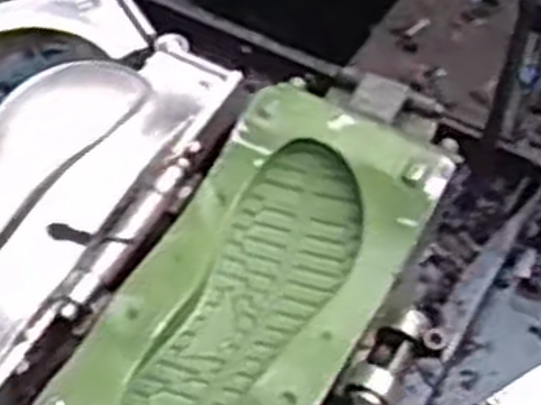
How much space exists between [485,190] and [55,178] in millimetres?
423

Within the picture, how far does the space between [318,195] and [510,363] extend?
0.244 metres

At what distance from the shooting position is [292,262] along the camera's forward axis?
83.1 centimetres

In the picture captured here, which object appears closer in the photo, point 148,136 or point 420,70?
point 148,136

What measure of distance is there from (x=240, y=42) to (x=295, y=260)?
35.0 centimetres

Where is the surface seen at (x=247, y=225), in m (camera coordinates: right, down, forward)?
(-0.019, 0.018, 0.850)

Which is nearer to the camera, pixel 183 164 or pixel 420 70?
pixel 183 164

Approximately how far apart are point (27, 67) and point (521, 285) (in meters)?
0.555

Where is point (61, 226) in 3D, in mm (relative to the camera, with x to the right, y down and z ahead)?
(-161, 19, 808)

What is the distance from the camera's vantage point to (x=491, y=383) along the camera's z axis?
0.933 meters

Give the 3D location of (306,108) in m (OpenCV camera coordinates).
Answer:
(0.029, -0.077, 0.870)

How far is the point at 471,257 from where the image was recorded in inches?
38.71

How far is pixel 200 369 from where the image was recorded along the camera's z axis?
779 millimetres

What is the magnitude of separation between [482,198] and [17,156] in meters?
0.435

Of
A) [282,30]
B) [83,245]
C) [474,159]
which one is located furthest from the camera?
[282,30]

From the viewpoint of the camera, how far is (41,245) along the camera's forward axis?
0.802 m

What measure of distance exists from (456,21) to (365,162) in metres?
0.619

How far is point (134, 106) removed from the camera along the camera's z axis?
877mm

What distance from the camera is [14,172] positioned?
83.6 centimetres

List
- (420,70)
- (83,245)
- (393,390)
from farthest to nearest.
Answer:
(420,70) → (83,245) → (393,390)

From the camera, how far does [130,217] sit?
0.810m

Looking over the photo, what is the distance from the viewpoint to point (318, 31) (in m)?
1.506

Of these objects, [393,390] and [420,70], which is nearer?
[393,390]
